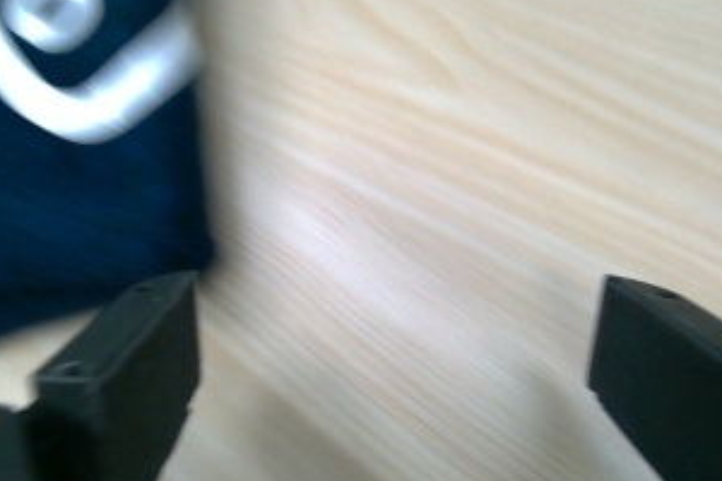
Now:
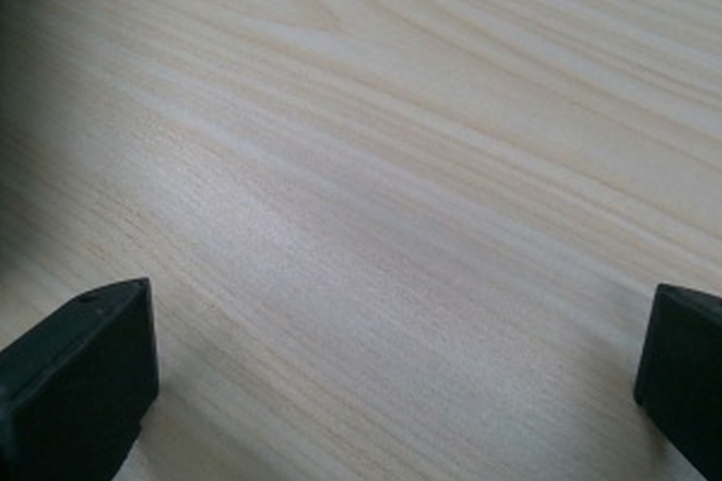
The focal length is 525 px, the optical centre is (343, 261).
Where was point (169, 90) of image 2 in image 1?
[311, 144]
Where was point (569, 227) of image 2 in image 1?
[681, 283]
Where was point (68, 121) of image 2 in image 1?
[226, 169]
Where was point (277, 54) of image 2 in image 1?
[405, 113]
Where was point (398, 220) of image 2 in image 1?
[519, 269]
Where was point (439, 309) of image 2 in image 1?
[558, 353]
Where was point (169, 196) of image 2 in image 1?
[315, 239]
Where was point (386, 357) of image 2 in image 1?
[511, 393]
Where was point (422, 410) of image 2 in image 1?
[545, 443]
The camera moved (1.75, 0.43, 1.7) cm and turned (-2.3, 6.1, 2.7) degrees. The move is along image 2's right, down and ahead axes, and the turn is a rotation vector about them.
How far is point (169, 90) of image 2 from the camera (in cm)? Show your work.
Same point in image 1: (311, 144)
Lens distortion: small
Corrected for the turn = (311, 144) rotated by (2.3, -6.1, -2.7) degrees = (248, 123)
Shift in x = 248 - 169 = 79 px
Pixels from centre = 248 - 343 = -95 px
Depth = (focal length * move right - pixels from centre * move ahead) / shift = (525 * 1.75 - (-95) * 1.7) / 79 = (918.75 - (-161.5)) / 79 = 1080.25 / 79 = 13.7 cm
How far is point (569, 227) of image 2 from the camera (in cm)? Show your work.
Same point in image 1: (681, 283)
Lens distortion: small
Corrected for the turn = (681, 283) rotated by (2.3, -6.1, -2.7) degrees = (607, 247)
Shift in x = 607 - 569 = 38 px
Pixels from centre = 607 - 343 = 264 px
Depth = (focal length * move right - pixels from centre * move ahead) / shift = (525 * 1.75 - 264 * 1.7) / 38 = (918.75 - 448.8) / 38 = 469.95 / 38 = 12.4 cm
